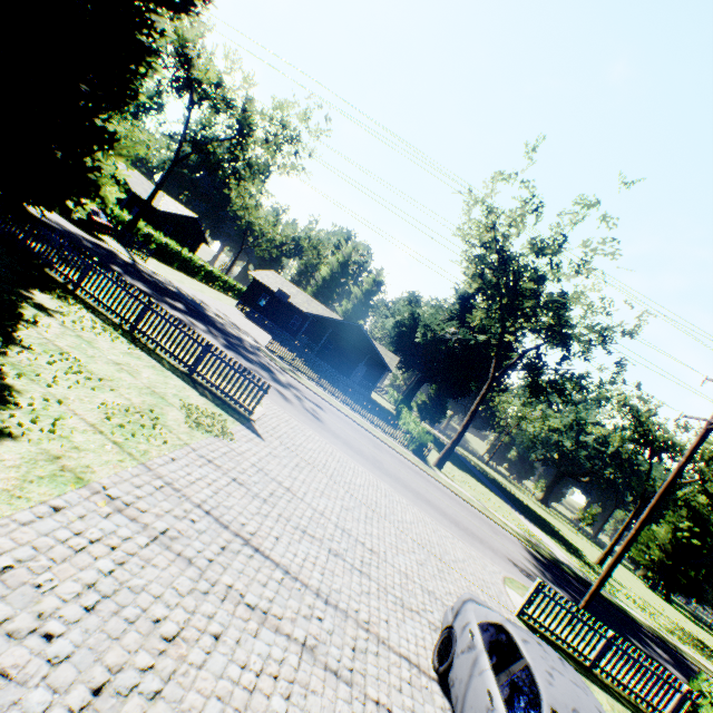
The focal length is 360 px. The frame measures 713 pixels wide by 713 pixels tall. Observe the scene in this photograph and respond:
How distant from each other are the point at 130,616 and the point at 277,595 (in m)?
2.18

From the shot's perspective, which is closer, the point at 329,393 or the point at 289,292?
the point at 329,393

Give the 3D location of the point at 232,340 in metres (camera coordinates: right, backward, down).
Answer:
(-7.76, -22.28, -1.01)

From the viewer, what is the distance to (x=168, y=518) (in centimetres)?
542

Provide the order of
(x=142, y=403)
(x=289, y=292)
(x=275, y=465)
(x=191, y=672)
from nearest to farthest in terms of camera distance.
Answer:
(x=191, y=672) < (x=142, y=403) < (x=275, y=465) < (x=289, y=292)

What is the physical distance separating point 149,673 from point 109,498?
243cm

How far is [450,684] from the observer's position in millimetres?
5586

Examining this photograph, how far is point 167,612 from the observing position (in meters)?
4.10

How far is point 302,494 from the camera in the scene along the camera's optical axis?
29.7ft

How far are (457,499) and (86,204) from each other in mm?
23155

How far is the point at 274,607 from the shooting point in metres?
5.15

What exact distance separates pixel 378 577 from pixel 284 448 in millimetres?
4787

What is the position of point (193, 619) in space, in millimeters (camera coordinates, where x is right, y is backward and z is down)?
(-1926, -4207, 3109)

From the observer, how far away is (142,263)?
88.6ft

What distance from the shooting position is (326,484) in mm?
10703

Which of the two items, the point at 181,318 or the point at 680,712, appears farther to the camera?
the point at 181,318

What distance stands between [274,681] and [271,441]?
7091 millimetres

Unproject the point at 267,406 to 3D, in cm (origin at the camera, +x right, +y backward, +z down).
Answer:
(-348, -1401, 195)

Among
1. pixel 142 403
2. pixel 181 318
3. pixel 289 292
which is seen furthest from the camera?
pixel 289 292

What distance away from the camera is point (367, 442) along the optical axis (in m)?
20.0

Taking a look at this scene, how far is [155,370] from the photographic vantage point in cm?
1028

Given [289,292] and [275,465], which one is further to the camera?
[289,292]

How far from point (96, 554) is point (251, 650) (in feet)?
7.13
